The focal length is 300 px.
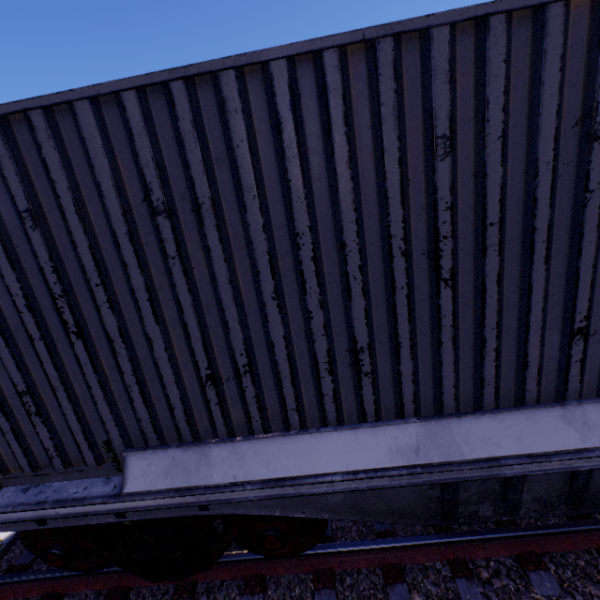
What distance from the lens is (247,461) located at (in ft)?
7.22

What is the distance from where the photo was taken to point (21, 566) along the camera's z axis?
11.0 ft

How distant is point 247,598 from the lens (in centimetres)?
271

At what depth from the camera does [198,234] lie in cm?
190

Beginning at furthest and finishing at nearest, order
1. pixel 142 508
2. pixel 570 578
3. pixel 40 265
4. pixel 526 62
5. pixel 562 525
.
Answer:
1. pixel 562 525
2. pixel 570 578
3. pixel 142 508
4. pixel 40 265
5. pixel 526 62

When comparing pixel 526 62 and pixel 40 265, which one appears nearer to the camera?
pixel 526 62

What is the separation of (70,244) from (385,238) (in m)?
2.01

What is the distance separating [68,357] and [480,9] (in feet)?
10.7

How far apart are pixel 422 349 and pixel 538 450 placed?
1013mm

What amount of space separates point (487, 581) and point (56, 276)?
416 cm

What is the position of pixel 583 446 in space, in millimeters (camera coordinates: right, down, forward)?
(1880, 973, 1989)

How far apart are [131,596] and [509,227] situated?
15.0 ft

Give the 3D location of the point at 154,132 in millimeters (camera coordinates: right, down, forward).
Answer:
(-839, -964, 1728)

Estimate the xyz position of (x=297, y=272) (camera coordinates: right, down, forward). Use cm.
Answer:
(-2, -18, 193)

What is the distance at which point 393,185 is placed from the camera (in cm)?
174

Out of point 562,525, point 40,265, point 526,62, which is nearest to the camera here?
point 526,62

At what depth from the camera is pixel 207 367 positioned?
2127 mm

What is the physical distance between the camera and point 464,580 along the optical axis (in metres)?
2.57

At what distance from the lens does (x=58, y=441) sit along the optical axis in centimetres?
238

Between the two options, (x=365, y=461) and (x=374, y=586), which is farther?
(x=374, y=586)

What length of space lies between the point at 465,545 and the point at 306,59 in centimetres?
401

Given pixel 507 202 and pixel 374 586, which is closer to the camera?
pixel 507 202

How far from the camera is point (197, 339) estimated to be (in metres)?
2.07
